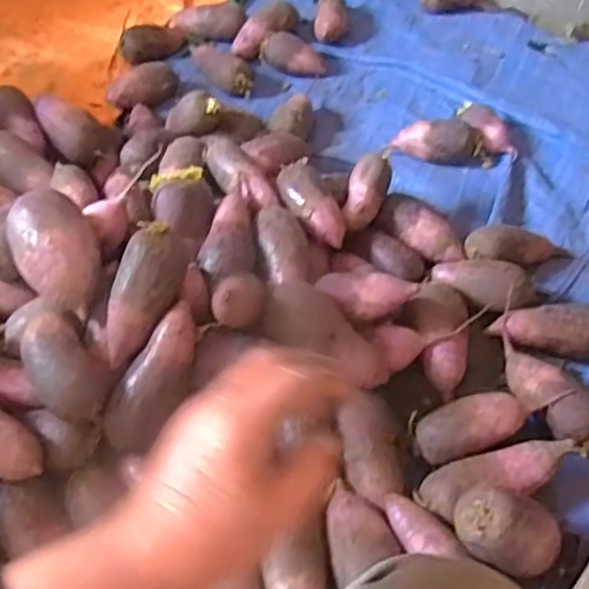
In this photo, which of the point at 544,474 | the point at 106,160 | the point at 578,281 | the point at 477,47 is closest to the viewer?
the point at 544,474

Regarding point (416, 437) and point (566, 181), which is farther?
point (566, 181)

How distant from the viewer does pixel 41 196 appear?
824mm

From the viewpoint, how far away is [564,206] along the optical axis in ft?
3.531

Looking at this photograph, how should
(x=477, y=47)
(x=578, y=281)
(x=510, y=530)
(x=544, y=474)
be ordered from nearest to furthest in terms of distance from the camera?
1. (x=510, y=530)
2. (x=544, y=474)
3. (x=578, y=281)
4. (x=477, y=47)

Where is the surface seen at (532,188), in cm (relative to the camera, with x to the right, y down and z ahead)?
(37.5, -16.7, 109.6)

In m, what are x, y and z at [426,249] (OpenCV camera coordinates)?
(0.186, -0.063, 0.979)

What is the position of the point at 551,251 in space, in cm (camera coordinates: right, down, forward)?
(36.6, -6.1, 99.1)

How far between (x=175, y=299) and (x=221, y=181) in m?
0.255

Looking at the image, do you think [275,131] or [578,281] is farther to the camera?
[275,131]

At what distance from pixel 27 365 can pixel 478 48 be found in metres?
1.008

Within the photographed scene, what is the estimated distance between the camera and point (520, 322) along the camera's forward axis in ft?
2.942

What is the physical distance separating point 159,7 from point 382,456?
42.89 inches

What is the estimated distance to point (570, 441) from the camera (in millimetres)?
774

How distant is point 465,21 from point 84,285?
37.98 inches

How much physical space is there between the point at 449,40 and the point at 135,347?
92.3cm

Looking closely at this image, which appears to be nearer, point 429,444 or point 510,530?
point 510,530

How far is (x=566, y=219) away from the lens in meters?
1.063

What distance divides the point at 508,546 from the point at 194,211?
55.0 centimetres

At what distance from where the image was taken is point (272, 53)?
1284 millimetres

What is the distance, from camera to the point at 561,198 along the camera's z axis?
108.3cm

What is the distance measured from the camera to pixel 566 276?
1.004 metres

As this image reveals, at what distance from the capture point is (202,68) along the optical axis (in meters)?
1.301
